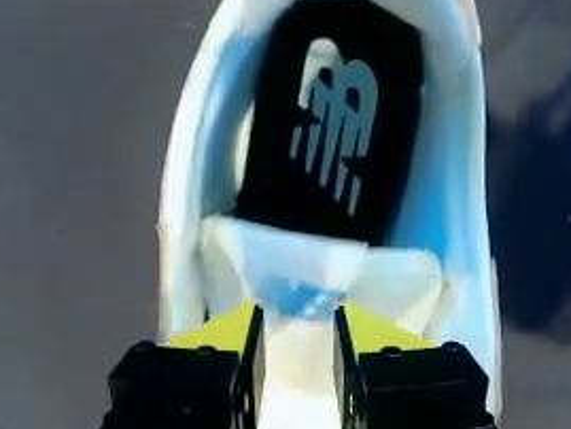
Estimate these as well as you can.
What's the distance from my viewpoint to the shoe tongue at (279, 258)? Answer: 4.4 in.
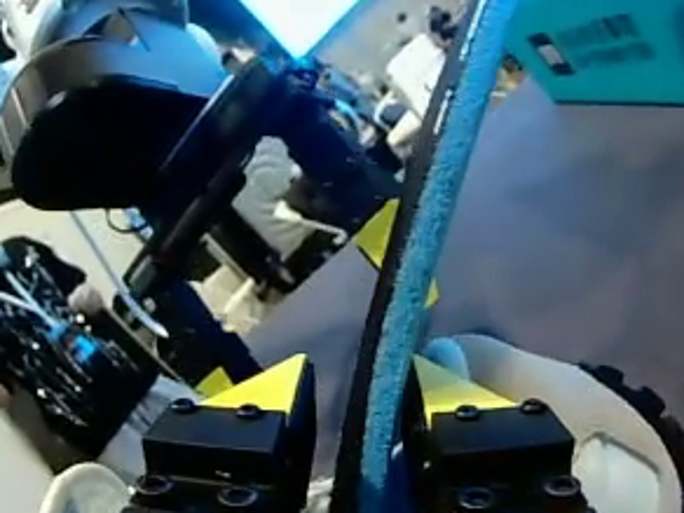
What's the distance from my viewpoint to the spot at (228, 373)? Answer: 8.1 in.
